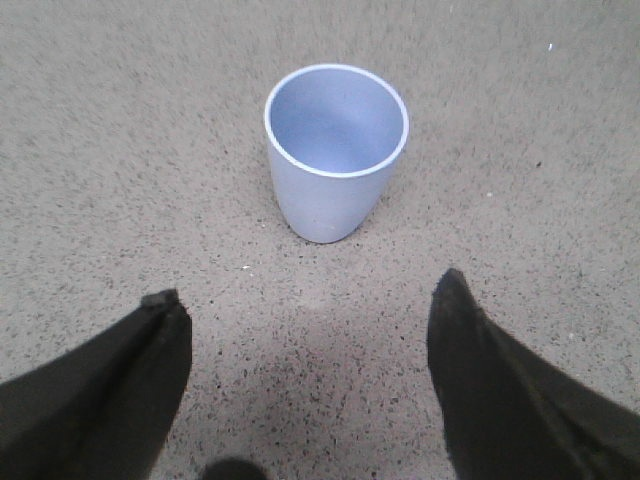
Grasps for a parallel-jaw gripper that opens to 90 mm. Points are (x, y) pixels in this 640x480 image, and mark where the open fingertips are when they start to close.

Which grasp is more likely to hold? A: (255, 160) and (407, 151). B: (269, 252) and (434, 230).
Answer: A

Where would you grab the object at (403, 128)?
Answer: [[256, 139], [408, 161]]

